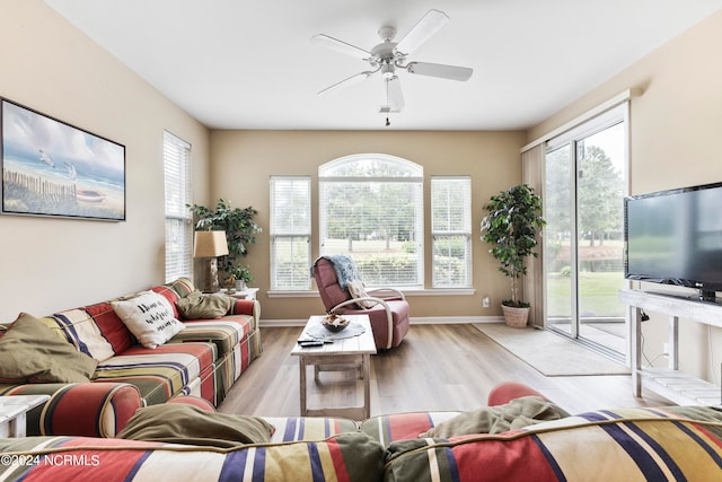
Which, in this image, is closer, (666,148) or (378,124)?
(666,148)

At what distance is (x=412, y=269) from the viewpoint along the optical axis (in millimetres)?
4922

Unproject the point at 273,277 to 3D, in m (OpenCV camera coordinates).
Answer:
(-1.27, 0.52, 4.79)

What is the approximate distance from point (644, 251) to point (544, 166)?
2.08 m

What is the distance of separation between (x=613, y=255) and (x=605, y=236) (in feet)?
0.71

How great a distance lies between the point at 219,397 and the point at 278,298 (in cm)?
225

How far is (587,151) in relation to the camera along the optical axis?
3.75m

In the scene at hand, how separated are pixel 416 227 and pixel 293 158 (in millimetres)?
2056

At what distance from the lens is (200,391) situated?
2285mm

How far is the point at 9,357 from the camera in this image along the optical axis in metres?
1.55

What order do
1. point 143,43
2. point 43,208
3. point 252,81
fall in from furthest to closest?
1. point 252,81
2. point 143,43
3. point 43,208

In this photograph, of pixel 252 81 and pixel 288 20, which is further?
pixel 252 81

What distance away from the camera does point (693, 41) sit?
2.48 metres

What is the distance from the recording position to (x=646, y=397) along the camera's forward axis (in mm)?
2551

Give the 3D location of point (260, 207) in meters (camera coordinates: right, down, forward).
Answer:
(-1.45, -0.49, 4.75)

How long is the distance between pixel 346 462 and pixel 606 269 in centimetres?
414

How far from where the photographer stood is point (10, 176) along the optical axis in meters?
1.92

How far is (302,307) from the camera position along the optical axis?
188 inches

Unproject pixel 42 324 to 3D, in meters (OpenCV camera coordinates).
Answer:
(-1.75, 0.46, 1.81)

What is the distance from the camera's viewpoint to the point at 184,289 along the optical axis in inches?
132

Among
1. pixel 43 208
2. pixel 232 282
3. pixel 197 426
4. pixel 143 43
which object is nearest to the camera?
pixel 197 426

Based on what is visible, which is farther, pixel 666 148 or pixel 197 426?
pixel 666 148

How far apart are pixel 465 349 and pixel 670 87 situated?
117 inches
